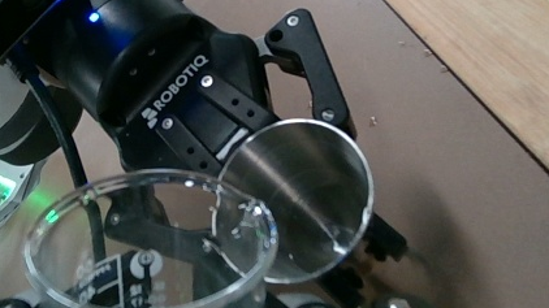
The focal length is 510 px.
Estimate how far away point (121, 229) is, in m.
0.14
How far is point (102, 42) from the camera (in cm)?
21.3
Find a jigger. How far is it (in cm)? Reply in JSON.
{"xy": [302, 200], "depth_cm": 17.3}
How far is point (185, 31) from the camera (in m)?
0.22
